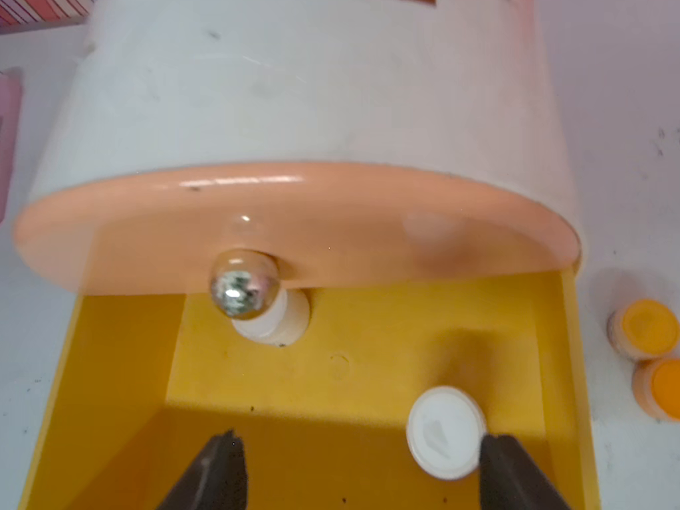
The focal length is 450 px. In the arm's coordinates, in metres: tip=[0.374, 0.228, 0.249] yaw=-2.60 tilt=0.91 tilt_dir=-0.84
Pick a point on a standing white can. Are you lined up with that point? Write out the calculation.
Standing white can: at (446, 434)
Spot straight below the gripper: (431, 443)
Error right in the picture: about 0.007 m
Error up in the picture: about 0.003 m
Picture right, in the arm's axes = (cos(yaw), sin(yaw)) = (cos(-2.60), sin(-2.60)) = (-0.857, -0.516)
Picture up, in the arm's axes = (-sin(yaw), cos(yaw)) = (0.516, -0.857)
Move = error right * picture right + error up * picture up = 0.007 * (-0.857, -0.516) + 0.003 * (0.516, -0.857) = (-0.004, -0.006) m
Target = tip + move = (0.374, 0.228) + (-0.004, -0.006) = (0.370, 0.222) m
Length of the move = sqrt((-0.004)^2 + (-0.006)^2) = 0.007 m
Lined up (within 0.02 m)? 0.007 < 0.02, so yes
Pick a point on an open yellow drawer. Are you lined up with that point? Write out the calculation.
Open yellow drawer: at (578, 397)
Spot straight below the gripper: (431, 443)
Error right in the picture: about 0.056 m
Error up in the picture: about 0.015 m
Picture right, in the arm's axes = (cos(yaw), sin(yaw)) = (cos(-2.60), sin(-2.60)) = (-0.857, -0.516)
Picture up, in the arm's axes = (-sin(yaw), cos(yaw)) = (0.516, -0.857)
Move = error right * picture right + error up * picture up = 0.056 * (-0.857, -0.516) + 0.015 * (0.516, -0.857) = (-0.040, -0.042) m
Target = tip + move = (0.374, 0.228) + (-0.040, -0.042) = (0.334, 0.186) m
Length of the move = sqrt((-0.040)^2 + (-0.042)^2) = 0.058 m
Lined up (within 0.02 m)? 0.058 >= 0.02, so no
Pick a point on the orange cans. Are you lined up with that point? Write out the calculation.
Orange cans: at (673, 389)
Spot straight below the gripper: (431, 443)
Error right in the picture: about 0.131 m
Error up in the picture: about 0.025 m
Picture right, in the arm's axes = (cos(yaw), sin(yaw)) = (cos(-2.60), sin(-2.60)) = (-0.857, -0.516)
Picture up, in the arm's axes = (-sin(yaw), cos(yaw)) = (0.516, -0.857)
Move = error right * picture right + error up * picture up = 0.131 * (-0.857, -0.516) + 0.025 * (0.516, -0.857) = (-0.099, -0.089) m
Target = tip + move = (0.374, 0.228) + (-0.099, -0.089) = (0.275, 0.139) m
Length of the move = sqrt((-0.099)^2 + (-0.089)^2) = 0.133 m
Lined up (within 0.02 m)? 0.133 >= 0.02, so no
